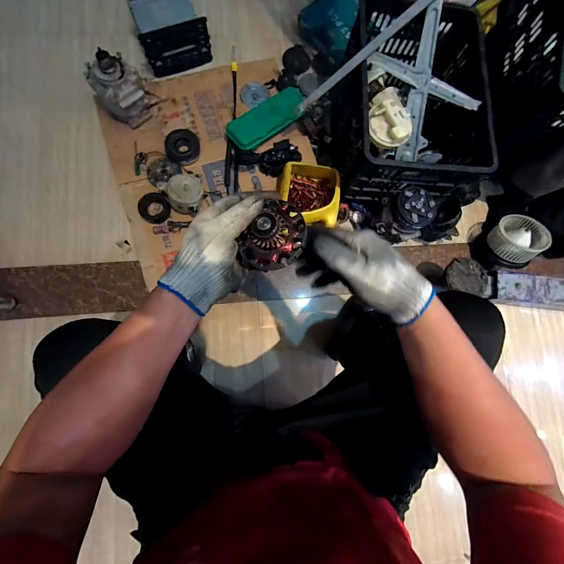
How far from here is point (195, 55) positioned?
2.977 ft

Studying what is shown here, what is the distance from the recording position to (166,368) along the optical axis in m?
0.290

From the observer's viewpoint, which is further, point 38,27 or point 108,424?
point 38,27

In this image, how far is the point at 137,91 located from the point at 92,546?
1.236 metres

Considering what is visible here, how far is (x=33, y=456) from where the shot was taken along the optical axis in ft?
0.750

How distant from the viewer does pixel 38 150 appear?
0.866m

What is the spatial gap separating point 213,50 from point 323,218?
769 millimetres

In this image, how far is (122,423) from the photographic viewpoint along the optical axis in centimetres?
26.4

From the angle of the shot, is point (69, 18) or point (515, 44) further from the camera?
point (69, 18)

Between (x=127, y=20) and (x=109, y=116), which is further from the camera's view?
(x=127, y=20)

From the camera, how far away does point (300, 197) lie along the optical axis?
0.861m

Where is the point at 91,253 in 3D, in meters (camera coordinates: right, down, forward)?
(-0.574, -0.084, 0.809)

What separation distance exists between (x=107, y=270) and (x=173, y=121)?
1.778ft

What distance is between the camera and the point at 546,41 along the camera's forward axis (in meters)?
0.628

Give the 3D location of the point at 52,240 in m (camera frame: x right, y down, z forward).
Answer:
(-0.686, -0.126, 0.806)

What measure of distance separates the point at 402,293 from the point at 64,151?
43.33 inches

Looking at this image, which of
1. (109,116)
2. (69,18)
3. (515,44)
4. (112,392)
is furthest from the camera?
(69,18)

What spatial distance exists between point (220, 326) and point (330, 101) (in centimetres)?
84.9

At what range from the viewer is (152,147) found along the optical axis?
888 mm

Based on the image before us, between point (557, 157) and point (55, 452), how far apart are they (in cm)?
113.0

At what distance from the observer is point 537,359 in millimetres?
942

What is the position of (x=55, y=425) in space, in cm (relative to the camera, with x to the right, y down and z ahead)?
(-19.9, 12.6, 23.6)

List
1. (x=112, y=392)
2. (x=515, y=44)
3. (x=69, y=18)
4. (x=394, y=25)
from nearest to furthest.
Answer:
(x=112, y=392) → (x=394, y=25) → (x=515, y=44) → (x=69, y=18)
